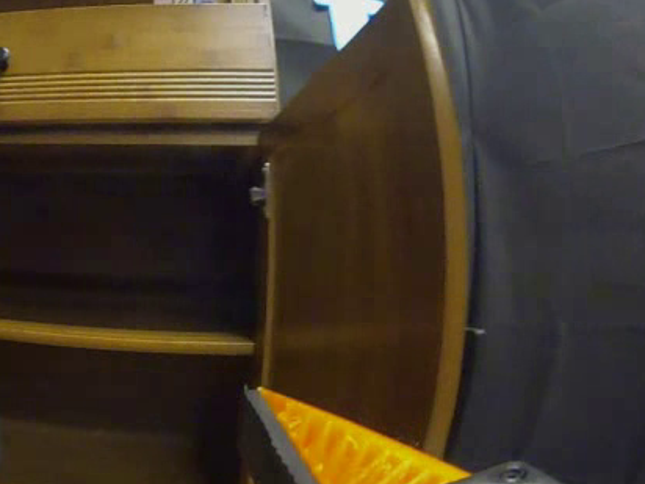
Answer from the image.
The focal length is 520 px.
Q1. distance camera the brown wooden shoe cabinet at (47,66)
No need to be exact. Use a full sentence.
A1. By my estimate, the brown wooden shoe cabinet at (47,66) is 42 cm from the camera.

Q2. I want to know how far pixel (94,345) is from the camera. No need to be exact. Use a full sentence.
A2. The distance between the camera and pixel (94,345) comes out to 43 cm.

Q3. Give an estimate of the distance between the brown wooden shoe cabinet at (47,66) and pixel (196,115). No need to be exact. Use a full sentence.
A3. The estimated distance from pixel (196,115) to the brown wooden shoe cabinet at (47,66) is 17 cm.

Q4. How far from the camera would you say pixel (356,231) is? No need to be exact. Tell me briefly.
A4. Looking through the camera, pixel (356,231) is about 29 cm away.

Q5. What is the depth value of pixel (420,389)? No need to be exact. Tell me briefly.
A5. The z-distance from the camera to pixel (420,389) is 21 cm.

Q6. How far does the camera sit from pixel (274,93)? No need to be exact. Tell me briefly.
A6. The range from the camera to pixel (274,93) is 48 cm.

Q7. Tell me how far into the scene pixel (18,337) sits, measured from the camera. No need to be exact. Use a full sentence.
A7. Relative to the camera, pixel (18,337) sits at a depth of 41 cm.

